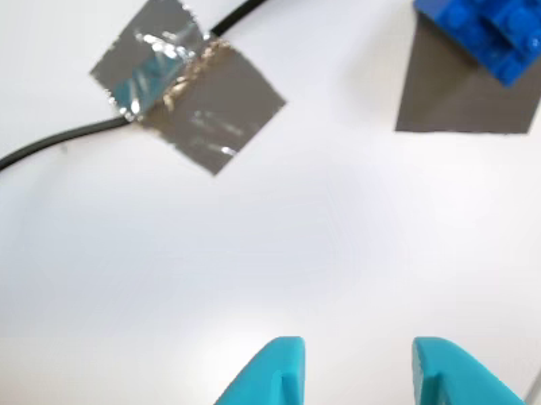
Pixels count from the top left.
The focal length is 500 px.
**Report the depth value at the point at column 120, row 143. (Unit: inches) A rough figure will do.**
6

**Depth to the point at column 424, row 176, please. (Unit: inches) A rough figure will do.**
7

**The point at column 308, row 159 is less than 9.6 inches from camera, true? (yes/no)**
yes

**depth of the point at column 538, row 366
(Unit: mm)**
236

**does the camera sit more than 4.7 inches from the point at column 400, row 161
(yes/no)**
yes

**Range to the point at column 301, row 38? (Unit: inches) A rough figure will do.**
6

